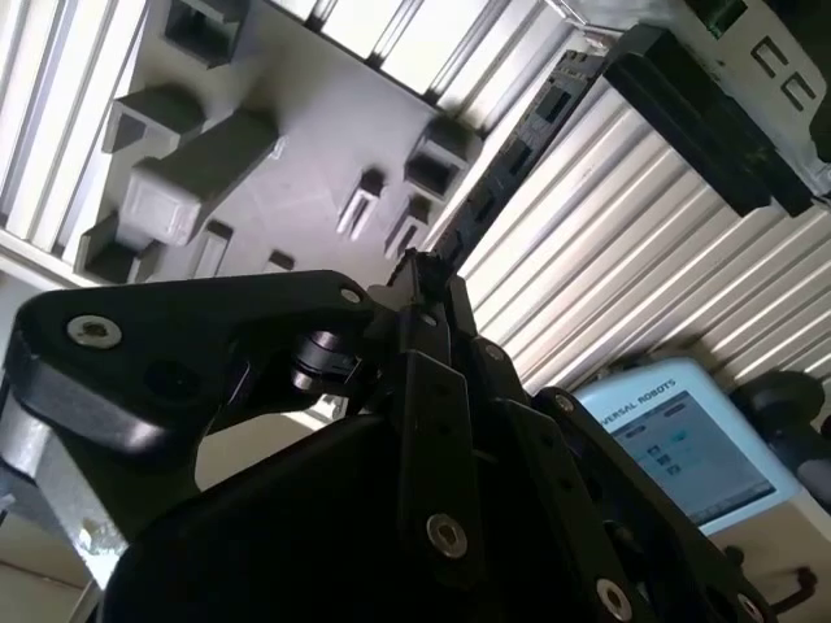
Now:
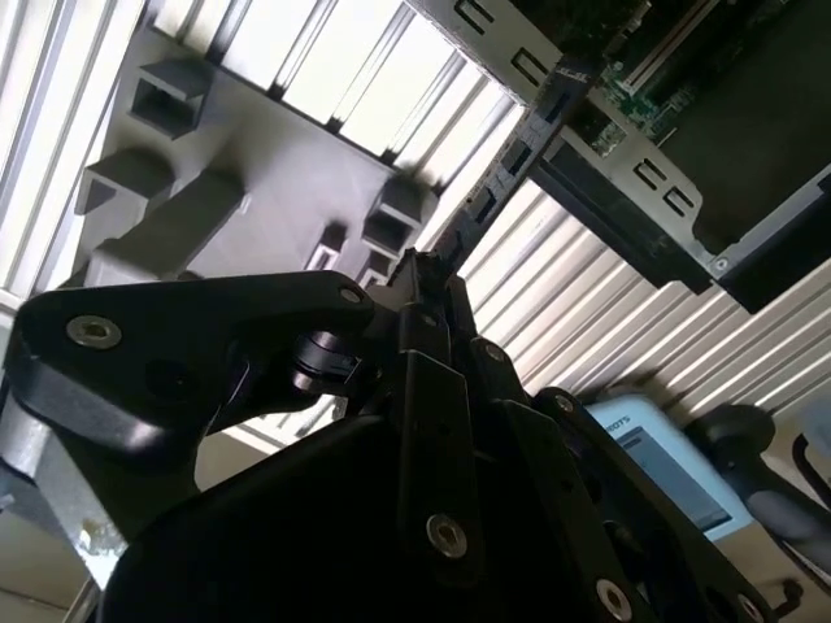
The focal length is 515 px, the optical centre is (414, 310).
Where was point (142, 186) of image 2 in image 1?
[172, 122]
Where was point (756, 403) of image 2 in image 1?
[806, 369]
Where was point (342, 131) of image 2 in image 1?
[383, 67]
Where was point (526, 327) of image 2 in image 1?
[569, 285]
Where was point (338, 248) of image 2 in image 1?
[377, 194]
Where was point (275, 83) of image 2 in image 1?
[314, 14]
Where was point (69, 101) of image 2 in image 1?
[95, 33]
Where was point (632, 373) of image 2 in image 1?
[677, 336]
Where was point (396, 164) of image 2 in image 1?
[439, 104]
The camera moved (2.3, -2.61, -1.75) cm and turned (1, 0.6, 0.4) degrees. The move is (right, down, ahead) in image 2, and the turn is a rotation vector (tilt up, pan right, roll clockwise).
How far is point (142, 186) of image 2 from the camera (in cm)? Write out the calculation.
In image 1: (172, 122)
Lens distortion: small
Without the rotation = (172, 122) rotated by (-1, -0.6, -0.4) degrees = (166, 133)
Shift in y = 133 - 186 = -53 px
Pixels from centre = 133 - 310 = -177 px
Depth = (focal length × move down - pixels from centre × move ahead) / shift = (515 × (-2.61) - (-177) × (-1.75)) / (-53) = (-1344.15 - 309.75) / (-53) = -1653.9 / (-53) = 31.2 cm
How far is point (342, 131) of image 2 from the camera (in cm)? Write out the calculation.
In image 1: (383, 67)
Lens distortion: small
Without the rotation = (383, 67) rotated by (-1, -0.6, -0.4) degrees = (376, 78)
Shift in y = 78 - 131 = -53 px
Pixels from centre = 78 - 310 = -232 px
Depth = (focal length × move down - pixels from centre × move ahead) / shift = (515 × (-2.61) - (-232) × (-1.75)) / (-53) = (-1344.15 - 406) / (-53) = -1750.15 / (-53) = 33.0 cm
